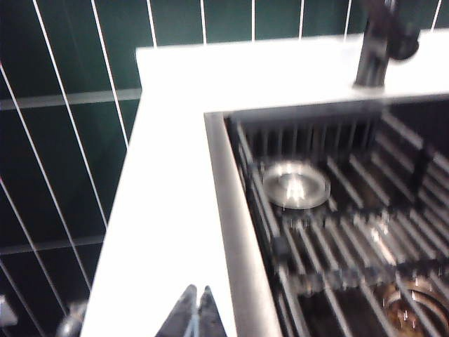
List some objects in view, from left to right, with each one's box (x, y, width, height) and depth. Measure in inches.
- black dish rack: [227, 102, 222, 235]; 13.6 in
- round metal lid: [263, 161, 67, 48]; 14.8 in
- black faucet: [355, 0, 65, 87]; 15.6 in

